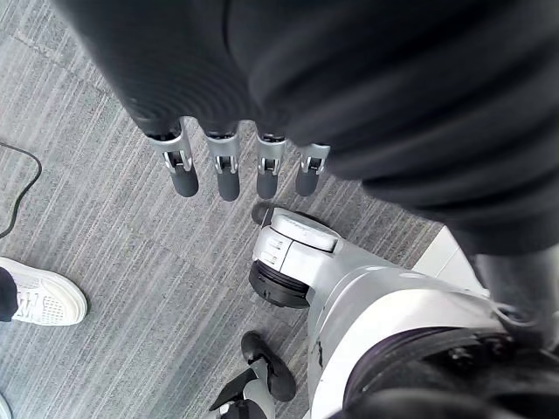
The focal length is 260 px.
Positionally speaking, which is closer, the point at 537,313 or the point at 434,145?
the point at 434,145

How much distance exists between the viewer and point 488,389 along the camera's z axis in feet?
0.280

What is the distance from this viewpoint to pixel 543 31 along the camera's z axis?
1.87 inches

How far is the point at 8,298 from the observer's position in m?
0.535

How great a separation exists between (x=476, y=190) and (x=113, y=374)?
33.77 inches

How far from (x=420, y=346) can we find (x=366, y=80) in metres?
0.104

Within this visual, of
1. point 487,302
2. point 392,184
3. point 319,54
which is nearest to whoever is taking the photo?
point 319,54

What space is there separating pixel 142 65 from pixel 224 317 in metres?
0.639

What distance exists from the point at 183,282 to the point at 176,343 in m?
0.159

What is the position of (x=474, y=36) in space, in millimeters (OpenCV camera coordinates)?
(33, -32, 46)

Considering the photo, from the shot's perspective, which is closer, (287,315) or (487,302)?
(487,302)

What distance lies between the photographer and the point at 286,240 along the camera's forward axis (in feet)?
1.029

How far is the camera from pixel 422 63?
0.050 metres

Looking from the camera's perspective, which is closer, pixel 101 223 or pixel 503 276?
pixel 503 276

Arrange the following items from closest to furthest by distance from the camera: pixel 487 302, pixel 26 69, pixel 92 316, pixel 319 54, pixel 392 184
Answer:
pixel 319 54, pixel 392 184, pixel 487 302, pixel 26 69, pixel 92 316

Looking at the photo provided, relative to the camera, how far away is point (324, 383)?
14.6 centimetres

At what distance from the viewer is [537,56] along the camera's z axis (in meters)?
0.050

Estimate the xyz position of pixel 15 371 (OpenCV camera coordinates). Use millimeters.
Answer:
(-687, 389, 648)

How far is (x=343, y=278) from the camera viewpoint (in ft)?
0.722

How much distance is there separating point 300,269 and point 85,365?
27.09 inches

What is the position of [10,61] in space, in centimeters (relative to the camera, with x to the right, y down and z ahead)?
(-56.6, -31.8, 52.5)

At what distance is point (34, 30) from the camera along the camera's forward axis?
51.8cm

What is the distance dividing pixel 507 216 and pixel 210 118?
9.2cm
